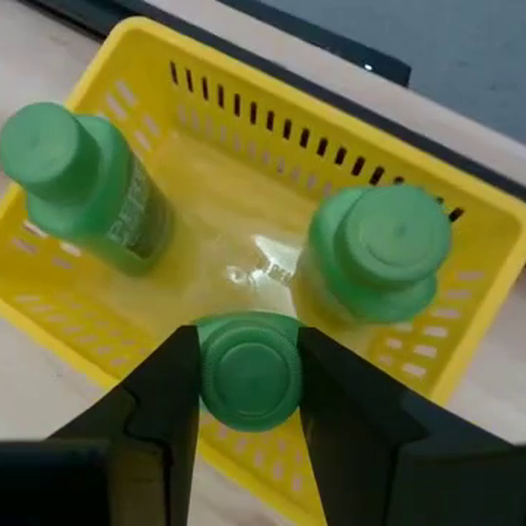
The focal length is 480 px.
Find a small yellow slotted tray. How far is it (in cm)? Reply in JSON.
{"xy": [466, 212], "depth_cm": 15.3}
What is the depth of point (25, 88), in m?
0.236
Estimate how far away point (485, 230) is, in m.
0.151
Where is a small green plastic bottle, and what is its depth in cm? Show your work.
Pixel: (249, 364)
Endpoints: (247, 311), (252, 431)
Size in the image = sqrt((252 - 247)^2 + (431 - 311)^2) = 120 px
Real size ≈ 2.4 cm
Depth = focal length * real size / size in the image = 480 * 2.4 / 120 = 9.6 cm
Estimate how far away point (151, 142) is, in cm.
20.8
